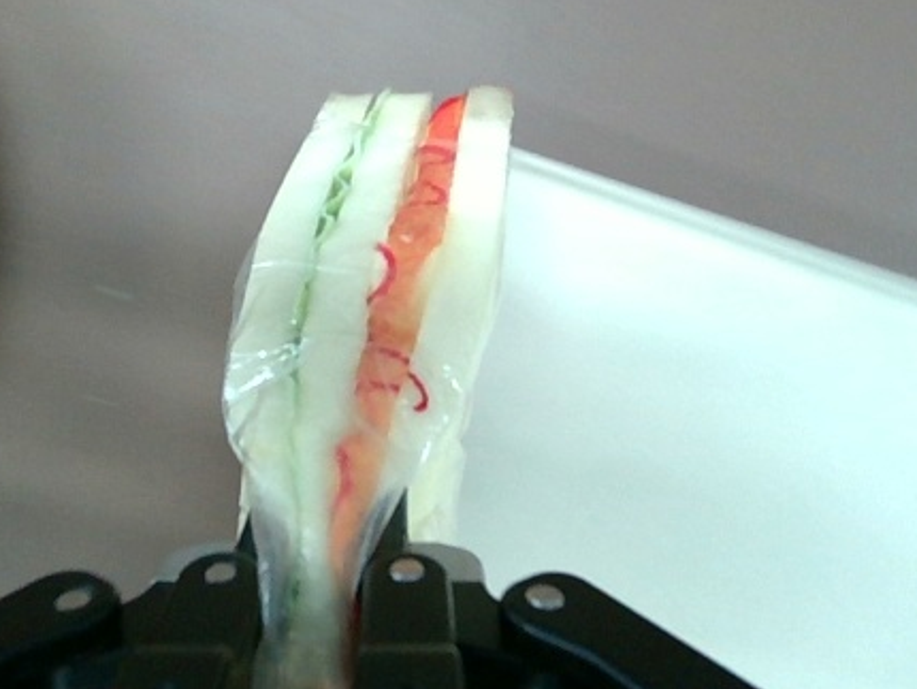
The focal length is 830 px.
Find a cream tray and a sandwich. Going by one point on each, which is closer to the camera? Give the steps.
Cream tray: pixel (779, 444), depth ≈ 33.0 cm
Sandwich: pixel (363, 327), depth ≈ 14.4 cm
Depths: 14.4 < 33.0
Closer: sandwich
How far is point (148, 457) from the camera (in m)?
0.322
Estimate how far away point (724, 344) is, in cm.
32.5
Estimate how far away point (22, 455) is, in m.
0.319
